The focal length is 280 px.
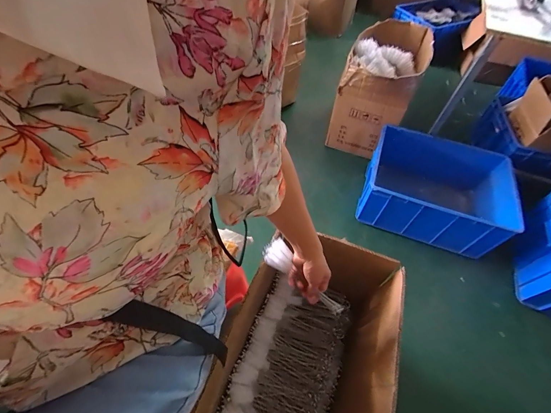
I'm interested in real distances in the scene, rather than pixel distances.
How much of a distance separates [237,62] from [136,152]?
0.073 meters

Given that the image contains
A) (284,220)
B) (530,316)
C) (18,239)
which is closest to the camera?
(18,239)

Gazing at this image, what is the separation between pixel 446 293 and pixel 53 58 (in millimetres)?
1306

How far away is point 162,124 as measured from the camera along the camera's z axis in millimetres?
152

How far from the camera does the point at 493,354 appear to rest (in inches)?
37.94

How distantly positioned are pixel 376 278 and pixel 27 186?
714 mm

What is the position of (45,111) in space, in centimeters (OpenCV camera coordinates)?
(-10.2, -4.2, 12.3)

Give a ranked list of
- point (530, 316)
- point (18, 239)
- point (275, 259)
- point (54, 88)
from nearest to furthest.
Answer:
point (54, 88)
point (18, 239)
point (275, 259)
point (530, 316)

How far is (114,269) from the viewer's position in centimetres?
17.4

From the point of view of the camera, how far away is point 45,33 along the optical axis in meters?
0.093

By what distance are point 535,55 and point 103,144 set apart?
7.462 feet

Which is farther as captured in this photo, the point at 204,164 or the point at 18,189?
the point at 204,164

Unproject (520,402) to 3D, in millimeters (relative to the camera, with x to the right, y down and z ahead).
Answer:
(811, 650, 907)

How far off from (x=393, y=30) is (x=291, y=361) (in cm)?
145.3

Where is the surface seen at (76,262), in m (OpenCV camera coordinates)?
(-0.115, 0.033, 0.160)

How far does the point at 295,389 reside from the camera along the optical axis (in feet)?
2.208

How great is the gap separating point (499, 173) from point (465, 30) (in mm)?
1355

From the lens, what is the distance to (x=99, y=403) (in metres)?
0.274

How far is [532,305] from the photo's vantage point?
980 millimetres

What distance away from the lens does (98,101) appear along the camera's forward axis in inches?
5.04

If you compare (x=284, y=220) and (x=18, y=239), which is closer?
(x=18, y=239)

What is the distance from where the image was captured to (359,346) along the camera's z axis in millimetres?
754

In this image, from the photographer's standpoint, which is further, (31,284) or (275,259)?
(275,259)
